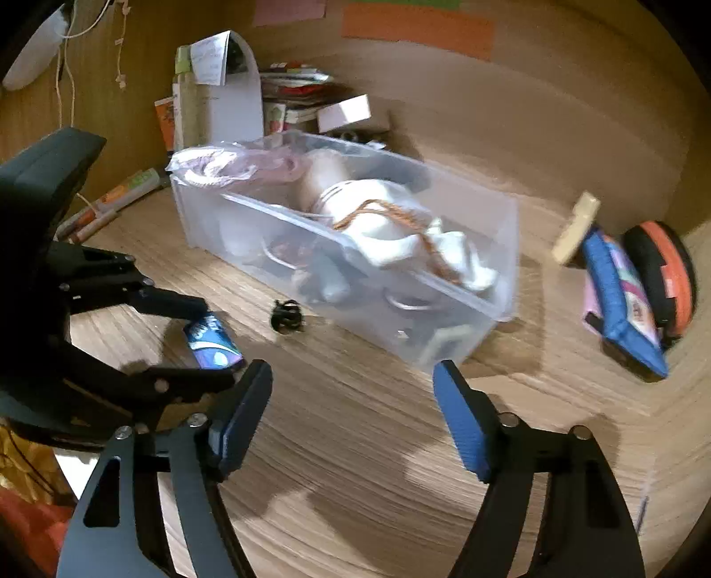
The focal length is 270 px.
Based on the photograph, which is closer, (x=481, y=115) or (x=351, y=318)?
(x=351, y=318)

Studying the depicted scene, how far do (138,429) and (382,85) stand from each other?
1.402 ft

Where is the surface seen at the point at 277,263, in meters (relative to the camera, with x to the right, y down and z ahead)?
(-0.050, -0.022, 0.179)

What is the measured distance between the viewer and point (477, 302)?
0.373ft

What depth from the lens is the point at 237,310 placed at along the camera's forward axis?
190 millimetres

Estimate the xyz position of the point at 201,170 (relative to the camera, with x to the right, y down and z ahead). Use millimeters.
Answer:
(-98, -82, 147)

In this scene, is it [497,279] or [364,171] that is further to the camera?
[364,171]

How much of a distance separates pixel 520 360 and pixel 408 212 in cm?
14.4

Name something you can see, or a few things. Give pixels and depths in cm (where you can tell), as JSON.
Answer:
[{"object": "blue pouch", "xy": [622, 303]}, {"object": "black hair clip", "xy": [287, 316], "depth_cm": 17.6}, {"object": "clear plastic bin", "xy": [489, 209]}, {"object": "orange-black round case", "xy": [662, 276]}]

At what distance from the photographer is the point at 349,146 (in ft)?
0.833

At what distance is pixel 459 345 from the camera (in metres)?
0.139

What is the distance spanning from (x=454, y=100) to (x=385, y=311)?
1.007 feet

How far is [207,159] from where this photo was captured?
145 mm

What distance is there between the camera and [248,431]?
78 mm

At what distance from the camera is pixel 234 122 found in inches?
11.48

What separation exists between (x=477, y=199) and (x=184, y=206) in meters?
0.262

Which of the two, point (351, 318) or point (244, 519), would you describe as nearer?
point (244, 519)

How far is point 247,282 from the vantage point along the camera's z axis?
210 mm
